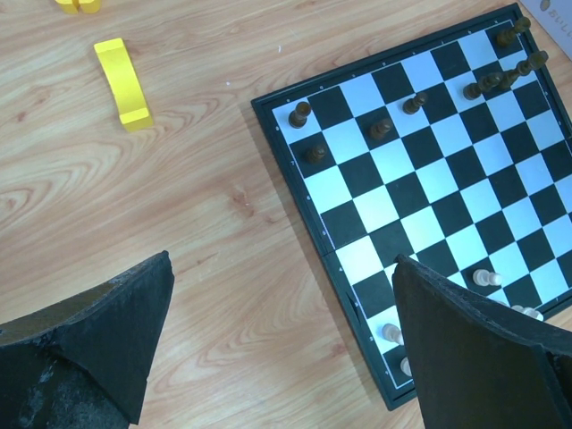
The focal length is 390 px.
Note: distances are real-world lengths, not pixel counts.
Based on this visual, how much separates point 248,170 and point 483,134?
24.4 cm

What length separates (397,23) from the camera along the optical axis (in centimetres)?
41.5

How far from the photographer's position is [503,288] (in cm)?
38.5

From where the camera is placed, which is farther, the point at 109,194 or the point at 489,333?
the point at 109,194

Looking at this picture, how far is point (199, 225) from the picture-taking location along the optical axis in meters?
0.361

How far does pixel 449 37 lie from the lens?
40.1 cm

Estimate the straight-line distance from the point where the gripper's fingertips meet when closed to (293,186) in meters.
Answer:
0.214

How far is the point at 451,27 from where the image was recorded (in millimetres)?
402

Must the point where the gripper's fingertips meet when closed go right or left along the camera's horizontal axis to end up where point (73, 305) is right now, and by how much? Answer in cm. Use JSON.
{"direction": "left", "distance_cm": 5.0}

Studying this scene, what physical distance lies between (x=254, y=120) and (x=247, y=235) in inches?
4.44

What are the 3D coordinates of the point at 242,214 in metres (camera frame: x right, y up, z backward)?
(-0.041, 0.000, -0.368)

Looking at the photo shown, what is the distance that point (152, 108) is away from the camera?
1.190 ft

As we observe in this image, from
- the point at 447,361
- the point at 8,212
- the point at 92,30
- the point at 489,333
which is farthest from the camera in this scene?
the point at 92,30

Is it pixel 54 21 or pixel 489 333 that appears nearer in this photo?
pixel 489 333

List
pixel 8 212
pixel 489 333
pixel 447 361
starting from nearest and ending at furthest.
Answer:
pixel 489 333, pixel 447 361, pixel 8 212

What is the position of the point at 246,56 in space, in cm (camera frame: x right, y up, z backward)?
(-3.9, 15.6, -38.3)

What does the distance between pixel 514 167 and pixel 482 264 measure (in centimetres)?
10.8

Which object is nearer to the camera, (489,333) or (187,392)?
(489,333)

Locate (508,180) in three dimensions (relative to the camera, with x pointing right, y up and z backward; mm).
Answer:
(229, 35, -396)

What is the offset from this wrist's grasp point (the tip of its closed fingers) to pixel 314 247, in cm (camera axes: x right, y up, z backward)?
(2.8, -1.2, -21.9)

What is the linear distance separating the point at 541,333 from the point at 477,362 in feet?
0.048

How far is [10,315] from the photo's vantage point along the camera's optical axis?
32.6 cm

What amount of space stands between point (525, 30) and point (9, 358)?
18.90 inches

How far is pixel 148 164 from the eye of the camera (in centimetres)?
35.8

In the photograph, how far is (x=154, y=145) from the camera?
1.181 ft

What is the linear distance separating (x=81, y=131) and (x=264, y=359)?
0.269 meters

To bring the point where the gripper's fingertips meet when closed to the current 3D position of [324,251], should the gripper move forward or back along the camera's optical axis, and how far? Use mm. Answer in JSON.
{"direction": "forward", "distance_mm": 208}
